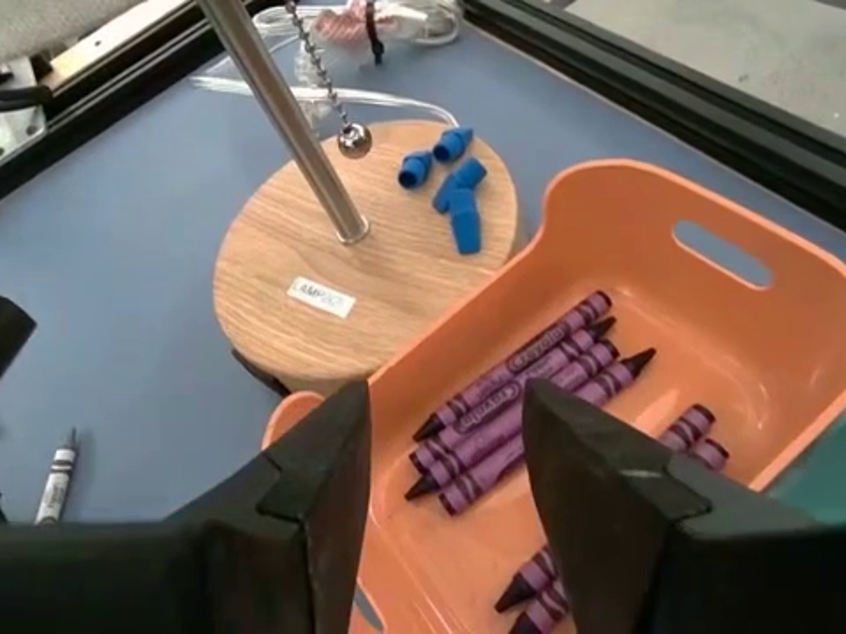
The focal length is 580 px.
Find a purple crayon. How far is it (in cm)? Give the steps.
Pixel: (593, 307)
Edge pixels: (415, 440), (607, 296)
Apparent size = sqrt((607 - 415)^2 + (440 - 296)^2) = 240 px
Real size: about 9.0 cm
Distance from the camera = focal length * real size / apparent size = 580 * 9.0 / 240 = 21.8 cm
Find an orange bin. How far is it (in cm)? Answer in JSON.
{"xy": [769, 349], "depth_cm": 17.5}
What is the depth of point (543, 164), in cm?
27.6
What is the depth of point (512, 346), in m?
0.22
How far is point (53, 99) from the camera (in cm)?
46.2
